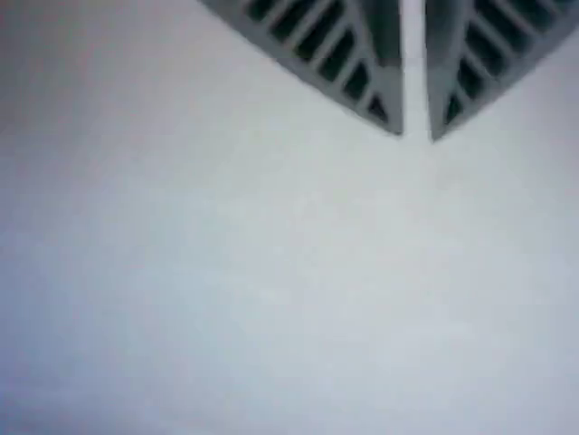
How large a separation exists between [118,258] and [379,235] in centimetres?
12.0

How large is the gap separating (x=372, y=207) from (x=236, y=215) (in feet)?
0.232

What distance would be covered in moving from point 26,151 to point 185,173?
62 millimetres

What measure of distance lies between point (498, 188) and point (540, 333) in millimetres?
78

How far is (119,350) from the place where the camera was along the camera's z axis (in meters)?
0.149

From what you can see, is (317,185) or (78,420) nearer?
(78,420)

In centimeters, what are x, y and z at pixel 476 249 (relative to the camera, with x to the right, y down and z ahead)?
(10.4, 2.0, 21.9)

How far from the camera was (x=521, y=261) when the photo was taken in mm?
226

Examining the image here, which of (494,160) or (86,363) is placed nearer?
(86,363)

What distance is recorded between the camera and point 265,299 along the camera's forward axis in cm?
17.3

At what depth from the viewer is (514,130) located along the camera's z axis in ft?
0.749

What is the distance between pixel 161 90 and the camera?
0.195 m

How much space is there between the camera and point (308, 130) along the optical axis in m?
0.214

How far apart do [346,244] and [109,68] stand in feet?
0.450

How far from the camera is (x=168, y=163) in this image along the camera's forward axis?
0.597 ft

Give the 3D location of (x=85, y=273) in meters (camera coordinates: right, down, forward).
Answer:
(-0.073, 0.023, 0.155)

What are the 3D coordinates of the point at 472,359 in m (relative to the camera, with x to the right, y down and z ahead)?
(0.090, 0.069, 0.194)

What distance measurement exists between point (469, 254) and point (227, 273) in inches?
5.09

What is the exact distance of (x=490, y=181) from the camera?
230 mm

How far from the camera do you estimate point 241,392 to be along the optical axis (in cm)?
15.6
